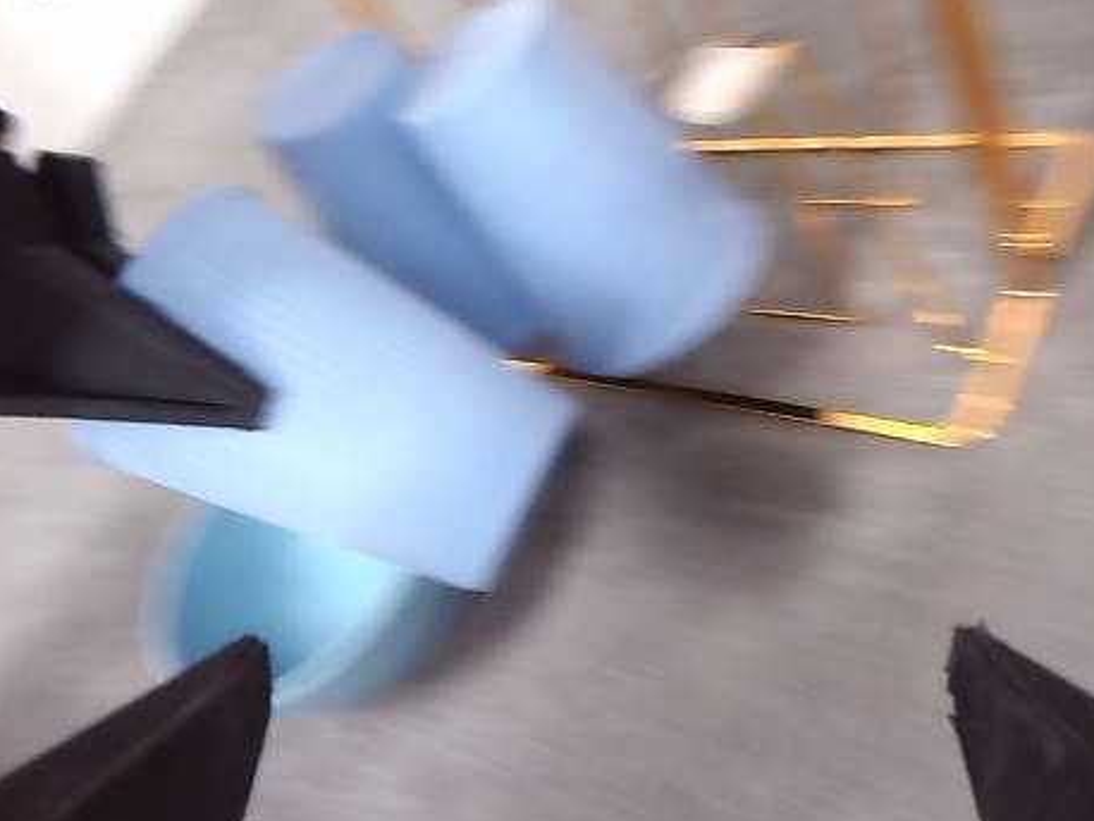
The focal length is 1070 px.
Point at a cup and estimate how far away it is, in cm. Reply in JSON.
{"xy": [404, 449], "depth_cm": 25.6}
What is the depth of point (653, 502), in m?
0.384
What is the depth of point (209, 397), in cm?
23.7
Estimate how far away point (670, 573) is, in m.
0.364
